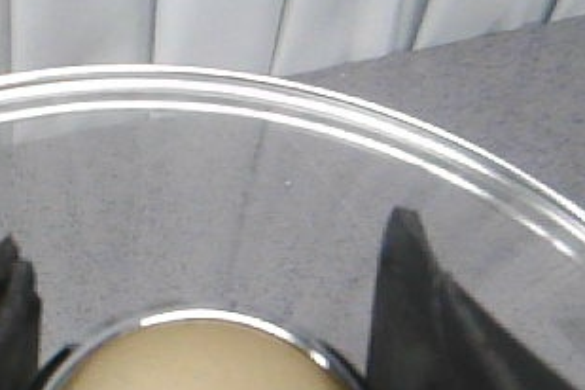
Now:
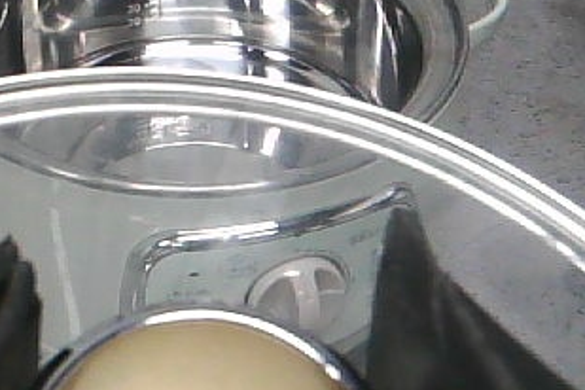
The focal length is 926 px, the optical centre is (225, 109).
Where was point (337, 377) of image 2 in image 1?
moved
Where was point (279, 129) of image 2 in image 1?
moved
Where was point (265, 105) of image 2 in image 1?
moved
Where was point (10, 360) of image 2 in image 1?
on the gripper
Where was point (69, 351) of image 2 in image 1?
on the gripper
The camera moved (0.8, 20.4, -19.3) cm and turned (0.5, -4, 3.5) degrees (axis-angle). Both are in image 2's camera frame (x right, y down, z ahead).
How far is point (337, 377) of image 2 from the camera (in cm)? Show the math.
Same point in image 1: it moved, so can't triangulate
Depth by eye: about 10.3 cm
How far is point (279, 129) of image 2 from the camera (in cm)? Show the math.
Same point in image 1: it moved, so can't triangulate
Depth by eye: about 20.8 cm
